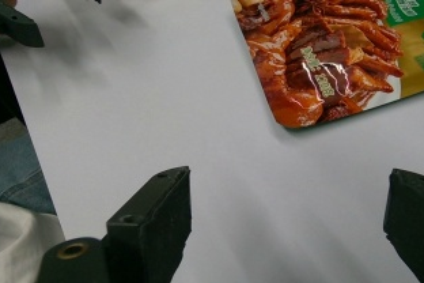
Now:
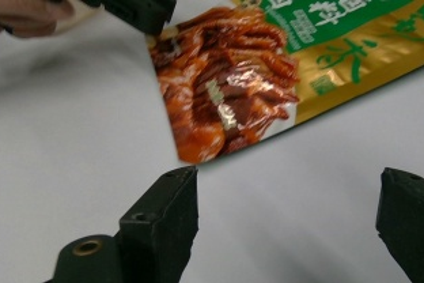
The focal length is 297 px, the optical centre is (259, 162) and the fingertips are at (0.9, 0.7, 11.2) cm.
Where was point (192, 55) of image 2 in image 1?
[283, 20]
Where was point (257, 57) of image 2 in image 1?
[356, 27]
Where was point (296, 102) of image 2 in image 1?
[401, 76]
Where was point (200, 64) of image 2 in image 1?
[293, 30]
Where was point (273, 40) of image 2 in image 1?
[373, 10]
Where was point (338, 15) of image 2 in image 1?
out of view
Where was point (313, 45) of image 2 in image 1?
[417, 19]
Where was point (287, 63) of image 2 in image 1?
[389, 35]
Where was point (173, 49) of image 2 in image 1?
[260, 15]
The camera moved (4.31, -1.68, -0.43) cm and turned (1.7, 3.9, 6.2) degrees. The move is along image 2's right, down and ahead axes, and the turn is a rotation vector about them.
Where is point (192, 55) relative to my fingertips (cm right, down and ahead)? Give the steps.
Match in image 1: (283, 20)
Lens distortion: small
With the camera's turn undone = (283, 20) rotated by (-1.7, -3.9, -6.2) degrees = (248, 30)
Disparity in x = 248 - 192 = 56 px
Pixels from centre = 248 - 259 = -11 px
Depth = (focal length · move right - pixels from centre · move ahead) / disparity = (297 · 4.31 - (-11) · (-0.43)) / 56 = (1280.07 - 4.73) / 56 = 1275.34 / 56 = 22.8 cm
Right of the camera ≈ -5.2 cm
Down from the camera ≈ -8.4 cm
From the fingertips = (right, down, depth) - fingertips = (-5.2, -8.4, 22.8) - (0.9, 0.7, 11.2) = (-6.1, -9.1, 11.6) cm
Between the fingers? no
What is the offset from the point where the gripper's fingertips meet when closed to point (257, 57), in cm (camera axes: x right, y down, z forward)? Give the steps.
Match in image 1: (356, 27)
Lens distortion: small
With the camera's turn undone = (356, 27) rotated by (-1.7, -3.9, -6.2) degrees = (319, 31)
Disparity in x = 319 - 257 = 62 px
Pixels from centre = 319 - 259 = 60 px
Depth = (focal length · move right - pixels from centre · move ahead) / disparity = (297 · 4.31 - 60 · (-0.43)) / 62 = (1280.07 - (-25.8)) / 62 = 1305.87 / 62 = 21.1 cm
Right of the camera = (x - centre x) · depth / focal length = (257 - 259) · 21.1 / 297 = -0.1 cm
Down from the camera = (y - centre y) · depth / focal length = (57 - 162) · 21.1 / 297 = -7.5 cm
From the fingertips = (right, down, depth) - fingertips = (-0.1, -7.5, 21.1) - (0.9, 0.7, 11.2) = (-1.0, -8.2, 9.9) cm
Between the fingers? no
